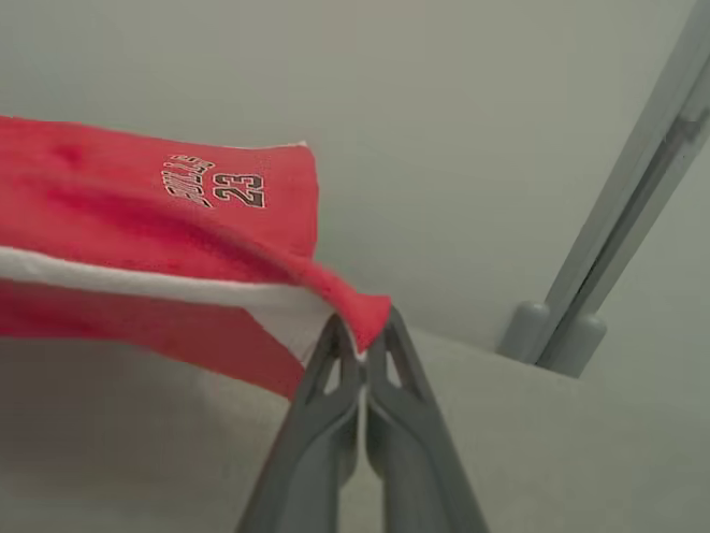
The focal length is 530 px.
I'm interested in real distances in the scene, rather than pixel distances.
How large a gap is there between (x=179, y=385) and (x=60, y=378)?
5.9 centimetres

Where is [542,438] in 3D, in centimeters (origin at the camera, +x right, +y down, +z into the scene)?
(10.6, 9.8, 29.7)

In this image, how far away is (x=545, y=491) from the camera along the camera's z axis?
0.878 feet

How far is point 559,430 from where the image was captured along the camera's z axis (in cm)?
30.5

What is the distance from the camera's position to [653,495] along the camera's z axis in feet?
0.914

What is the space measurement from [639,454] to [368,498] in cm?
16.7

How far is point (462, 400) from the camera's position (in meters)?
0.310

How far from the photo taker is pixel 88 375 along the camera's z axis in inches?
10.79

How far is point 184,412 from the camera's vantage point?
267mm

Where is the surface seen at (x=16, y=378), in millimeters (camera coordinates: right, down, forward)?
(-170, 57, 264)

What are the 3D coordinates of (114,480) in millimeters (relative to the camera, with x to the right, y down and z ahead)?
(-106, 95, 231)

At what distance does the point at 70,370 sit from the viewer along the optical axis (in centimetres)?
27.4

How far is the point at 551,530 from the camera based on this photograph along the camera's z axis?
0.251 meters

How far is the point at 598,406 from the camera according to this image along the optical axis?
32.8 cm
